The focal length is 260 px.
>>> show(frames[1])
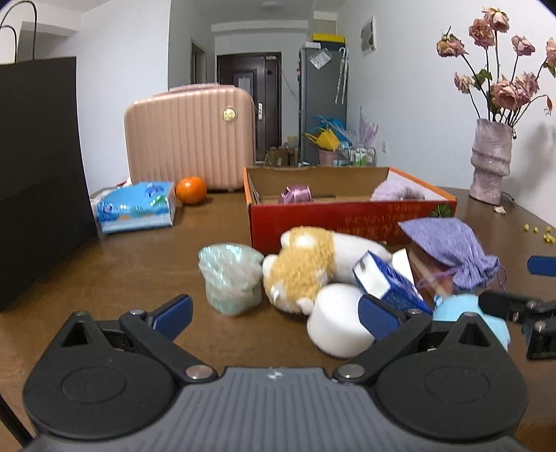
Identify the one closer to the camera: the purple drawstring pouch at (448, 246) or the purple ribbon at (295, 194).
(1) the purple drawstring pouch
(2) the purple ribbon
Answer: 1
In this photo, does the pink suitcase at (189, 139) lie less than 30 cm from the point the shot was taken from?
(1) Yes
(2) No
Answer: 2
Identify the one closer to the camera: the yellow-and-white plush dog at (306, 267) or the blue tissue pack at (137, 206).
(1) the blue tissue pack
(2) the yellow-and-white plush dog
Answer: 2
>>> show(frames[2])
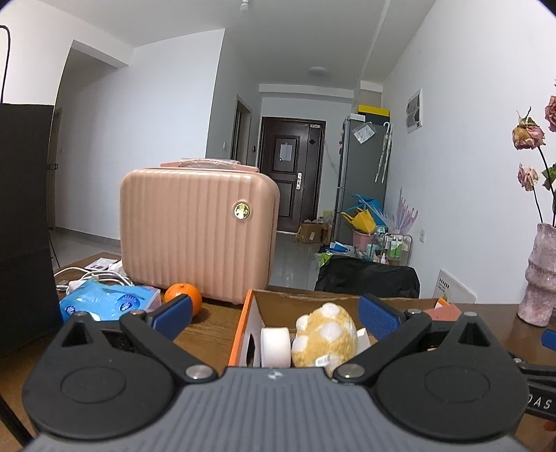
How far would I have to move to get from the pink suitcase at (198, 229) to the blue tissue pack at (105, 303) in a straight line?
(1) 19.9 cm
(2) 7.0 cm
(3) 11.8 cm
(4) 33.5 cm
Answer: 1
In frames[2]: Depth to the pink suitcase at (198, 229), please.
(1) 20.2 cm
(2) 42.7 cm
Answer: 2
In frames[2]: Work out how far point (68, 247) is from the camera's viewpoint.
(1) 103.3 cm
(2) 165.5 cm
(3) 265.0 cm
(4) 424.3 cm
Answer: 3
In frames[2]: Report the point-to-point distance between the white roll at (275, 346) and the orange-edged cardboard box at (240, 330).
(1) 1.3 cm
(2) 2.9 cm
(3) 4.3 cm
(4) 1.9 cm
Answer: 3
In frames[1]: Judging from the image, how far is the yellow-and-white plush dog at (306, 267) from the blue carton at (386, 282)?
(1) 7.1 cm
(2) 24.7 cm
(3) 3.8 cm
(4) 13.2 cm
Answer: 1
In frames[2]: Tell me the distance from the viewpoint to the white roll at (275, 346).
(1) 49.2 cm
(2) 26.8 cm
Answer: 2
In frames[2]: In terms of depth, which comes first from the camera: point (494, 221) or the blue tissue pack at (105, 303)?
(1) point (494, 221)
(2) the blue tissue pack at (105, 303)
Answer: 2
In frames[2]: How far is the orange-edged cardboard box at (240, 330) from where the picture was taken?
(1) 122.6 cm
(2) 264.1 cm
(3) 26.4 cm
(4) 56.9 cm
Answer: 3
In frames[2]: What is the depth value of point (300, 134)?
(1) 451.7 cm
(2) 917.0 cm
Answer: 1
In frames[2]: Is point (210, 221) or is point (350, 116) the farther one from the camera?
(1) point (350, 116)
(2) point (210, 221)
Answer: 1
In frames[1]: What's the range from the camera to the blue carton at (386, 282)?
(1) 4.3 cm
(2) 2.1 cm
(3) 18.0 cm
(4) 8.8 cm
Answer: 3
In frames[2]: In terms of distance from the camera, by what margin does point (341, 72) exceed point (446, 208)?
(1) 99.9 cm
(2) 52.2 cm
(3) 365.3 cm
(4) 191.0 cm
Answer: 4
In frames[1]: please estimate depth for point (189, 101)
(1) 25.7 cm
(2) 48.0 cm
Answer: 2
